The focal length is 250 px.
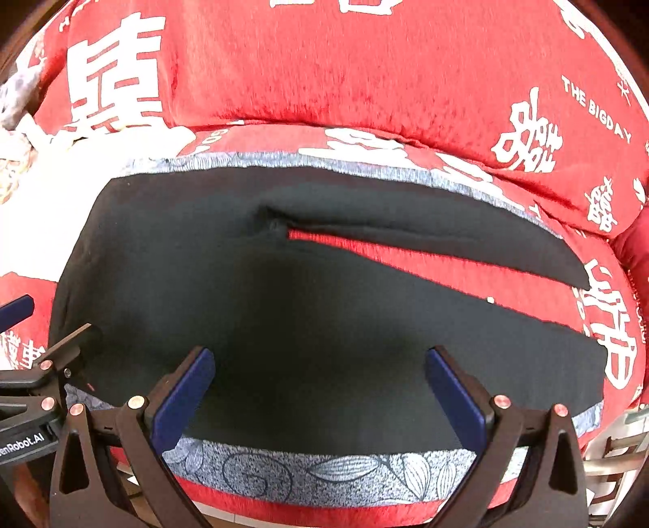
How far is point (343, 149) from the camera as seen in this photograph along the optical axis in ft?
0.961

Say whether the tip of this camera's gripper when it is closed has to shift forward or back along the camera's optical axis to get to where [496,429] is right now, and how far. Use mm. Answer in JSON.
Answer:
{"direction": "back", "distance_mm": 79}

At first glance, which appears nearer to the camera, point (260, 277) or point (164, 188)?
point (260, 277)

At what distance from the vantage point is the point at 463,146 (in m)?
0.339

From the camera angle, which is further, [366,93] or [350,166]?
[366,93]

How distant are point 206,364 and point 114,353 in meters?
0.112

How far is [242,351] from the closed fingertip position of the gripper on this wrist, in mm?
57

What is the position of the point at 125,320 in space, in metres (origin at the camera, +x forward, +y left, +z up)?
(0.149, 0.149, -0.034)

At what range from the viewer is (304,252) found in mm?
193

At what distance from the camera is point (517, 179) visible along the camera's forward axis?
0.334 metres

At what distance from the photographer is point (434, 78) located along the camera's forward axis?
0.256m

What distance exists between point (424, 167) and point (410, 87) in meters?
0.145

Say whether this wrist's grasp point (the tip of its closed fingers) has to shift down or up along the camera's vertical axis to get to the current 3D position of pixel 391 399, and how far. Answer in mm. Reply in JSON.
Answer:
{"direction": "down", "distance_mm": 46}

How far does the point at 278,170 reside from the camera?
0.785 feet

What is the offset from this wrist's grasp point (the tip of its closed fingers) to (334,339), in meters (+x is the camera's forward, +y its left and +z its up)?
(0.035, -0.010, -0.006)

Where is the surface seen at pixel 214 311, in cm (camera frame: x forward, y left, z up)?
(16.4, 7.2, -2.5)

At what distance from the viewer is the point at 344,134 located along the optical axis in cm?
33.3

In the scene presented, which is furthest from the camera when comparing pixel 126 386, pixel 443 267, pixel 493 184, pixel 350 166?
pixel 493 184

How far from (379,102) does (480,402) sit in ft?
1.333

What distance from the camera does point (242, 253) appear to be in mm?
187

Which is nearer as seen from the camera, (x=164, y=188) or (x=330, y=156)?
(x=164, y=188)

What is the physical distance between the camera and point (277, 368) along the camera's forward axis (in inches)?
5.96

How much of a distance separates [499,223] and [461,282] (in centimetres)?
7.7

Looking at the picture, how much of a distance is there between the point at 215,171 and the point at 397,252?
21.2cm

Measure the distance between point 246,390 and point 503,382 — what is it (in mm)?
199

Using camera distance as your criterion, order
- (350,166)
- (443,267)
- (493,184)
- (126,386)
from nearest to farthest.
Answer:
(126,386) < (443,267) < (350,166) < (493,184)

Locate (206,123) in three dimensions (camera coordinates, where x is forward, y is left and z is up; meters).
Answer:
(0.369, 0.208, 0.285)
